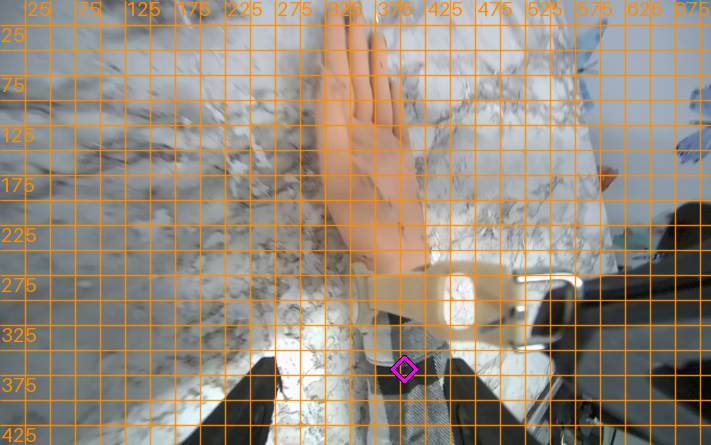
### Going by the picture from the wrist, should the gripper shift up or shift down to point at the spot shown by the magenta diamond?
down

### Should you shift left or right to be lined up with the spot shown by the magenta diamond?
right

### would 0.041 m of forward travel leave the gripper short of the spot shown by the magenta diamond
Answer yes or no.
no

